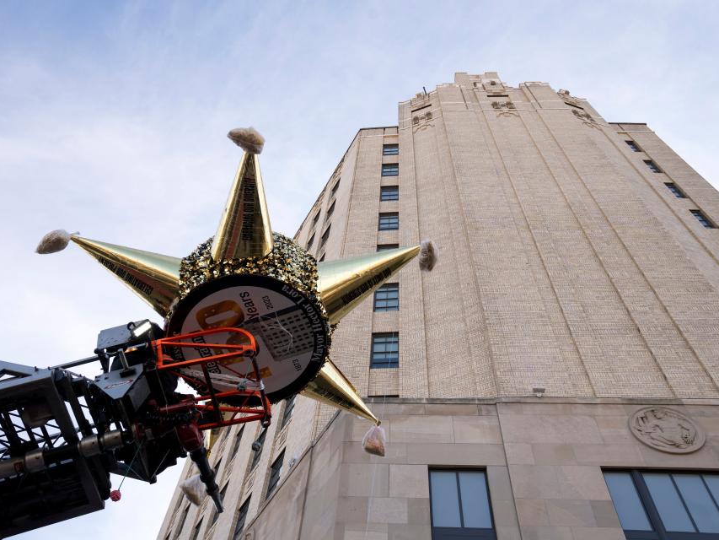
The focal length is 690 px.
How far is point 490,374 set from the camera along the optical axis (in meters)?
22.4

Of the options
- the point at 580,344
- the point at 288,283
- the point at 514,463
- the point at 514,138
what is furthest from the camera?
the point at 514,138

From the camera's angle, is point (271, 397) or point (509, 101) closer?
point (271, 397)

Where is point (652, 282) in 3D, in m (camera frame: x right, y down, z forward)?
(11.49, 0.48, 27.24)

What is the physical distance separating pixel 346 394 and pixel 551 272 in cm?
1534

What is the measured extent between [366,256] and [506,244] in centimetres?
1606

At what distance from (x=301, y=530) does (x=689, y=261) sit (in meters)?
19.6

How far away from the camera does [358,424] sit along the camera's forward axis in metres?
20.0

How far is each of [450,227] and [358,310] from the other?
689 cm

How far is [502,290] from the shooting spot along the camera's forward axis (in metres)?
26.8

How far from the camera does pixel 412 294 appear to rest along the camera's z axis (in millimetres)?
28712

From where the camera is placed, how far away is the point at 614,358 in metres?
23.1

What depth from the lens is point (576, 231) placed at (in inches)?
1234

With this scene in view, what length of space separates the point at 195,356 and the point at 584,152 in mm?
32422

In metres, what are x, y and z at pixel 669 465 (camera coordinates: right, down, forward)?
(7.97, 5.02, 17.87)

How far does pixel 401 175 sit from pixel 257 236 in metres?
28.3

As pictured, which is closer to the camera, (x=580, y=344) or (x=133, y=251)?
(x=133, y=251)

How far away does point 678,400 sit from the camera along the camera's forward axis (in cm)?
1943

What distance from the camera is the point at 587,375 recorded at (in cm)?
2222

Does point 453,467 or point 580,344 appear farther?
point 580,344

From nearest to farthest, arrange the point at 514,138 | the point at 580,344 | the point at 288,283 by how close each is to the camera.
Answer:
1. the point at 288,283
2. the point at 580,344
3. the point at 514,138

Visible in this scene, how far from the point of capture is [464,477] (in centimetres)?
1825

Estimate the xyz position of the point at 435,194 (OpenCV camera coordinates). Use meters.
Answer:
(4.00, -3.98, 36.51)
